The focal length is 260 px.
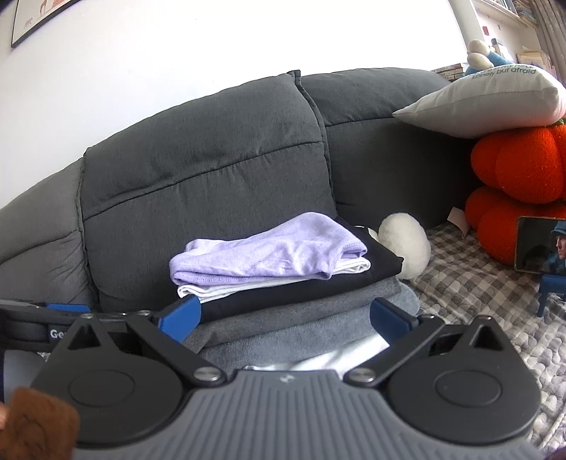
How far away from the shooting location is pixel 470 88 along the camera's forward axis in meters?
0.31

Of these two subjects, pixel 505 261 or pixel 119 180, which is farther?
pixel 119 180

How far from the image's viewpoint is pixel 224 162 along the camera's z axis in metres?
0.48

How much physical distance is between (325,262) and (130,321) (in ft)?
0.57

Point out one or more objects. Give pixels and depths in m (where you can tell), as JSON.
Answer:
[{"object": "propped phone", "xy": [541, 245]}, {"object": "checked sofa cover", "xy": [477, 268], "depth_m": 0.350}, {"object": "dark grey back cushion", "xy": [205, 170], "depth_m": 0.483}]

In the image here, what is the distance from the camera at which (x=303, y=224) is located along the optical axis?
320 millimetres

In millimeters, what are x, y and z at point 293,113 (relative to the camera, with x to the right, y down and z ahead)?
(18, -246, 496)

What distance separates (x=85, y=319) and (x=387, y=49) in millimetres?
1022

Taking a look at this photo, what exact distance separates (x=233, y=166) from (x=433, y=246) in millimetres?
415

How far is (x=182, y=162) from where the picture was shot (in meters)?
0.48

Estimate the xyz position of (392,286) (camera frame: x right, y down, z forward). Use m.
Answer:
(0.110, 0.052, 0.249)

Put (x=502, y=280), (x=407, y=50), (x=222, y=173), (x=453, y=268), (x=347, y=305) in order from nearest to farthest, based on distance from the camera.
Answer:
(x=347, y=305) < (x=502, y=280) < (x=453, y=268) < (x=222, y=173) < (x=407, y=50)

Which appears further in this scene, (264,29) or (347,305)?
(264,29)

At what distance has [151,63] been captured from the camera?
577mm

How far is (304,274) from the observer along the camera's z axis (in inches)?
8.81

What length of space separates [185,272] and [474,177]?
0.62 m

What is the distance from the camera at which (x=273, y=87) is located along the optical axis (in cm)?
51.4

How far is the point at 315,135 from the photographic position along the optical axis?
500 millimetres
